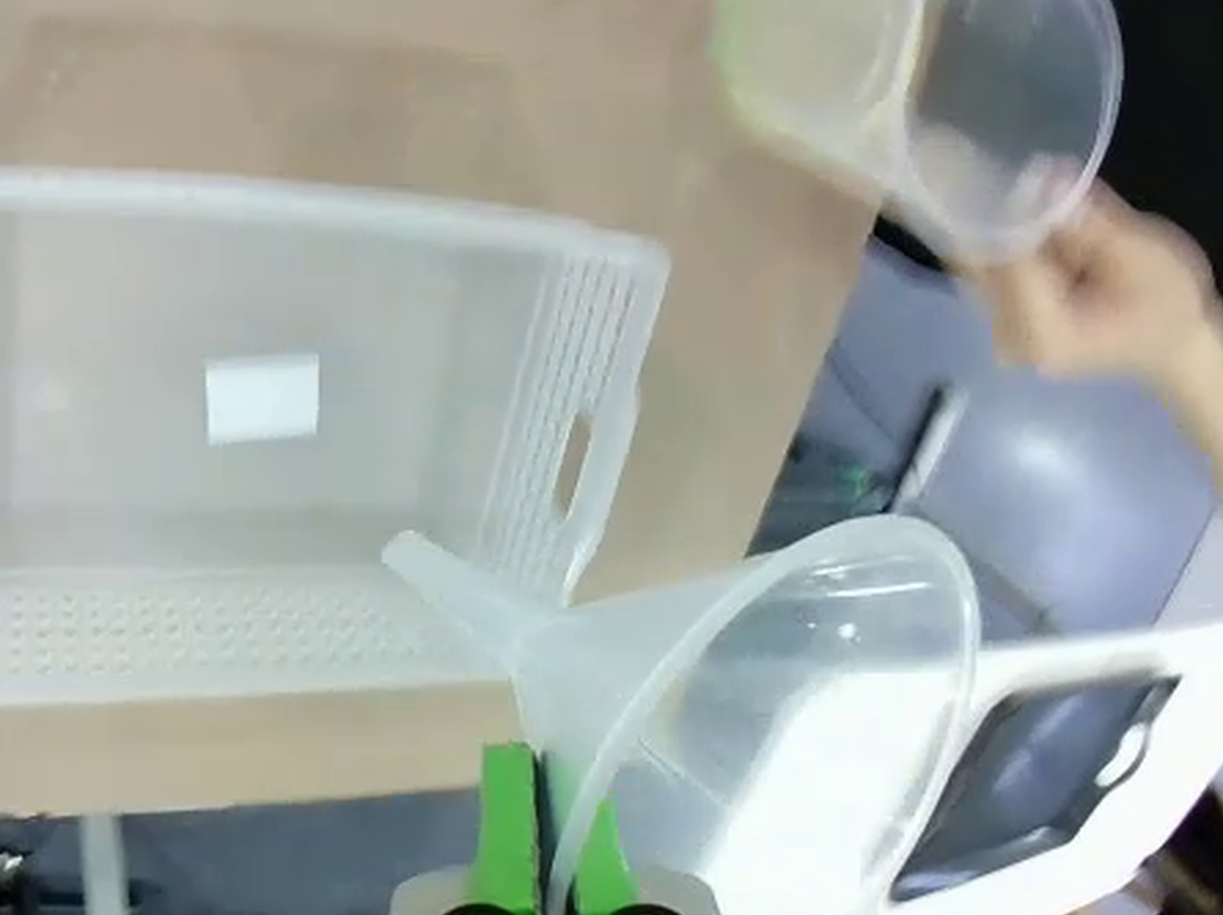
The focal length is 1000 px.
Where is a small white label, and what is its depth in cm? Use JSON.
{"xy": [254, 397], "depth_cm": 43.3}
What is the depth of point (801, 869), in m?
0.175
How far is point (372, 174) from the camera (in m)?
0.397
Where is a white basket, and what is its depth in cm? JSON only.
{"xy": [174, 402], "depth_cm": 41.9}
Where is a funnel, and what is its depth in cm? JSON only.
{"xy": [762, 713], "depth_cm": 17.5}
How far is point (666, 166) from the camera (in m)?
0.445
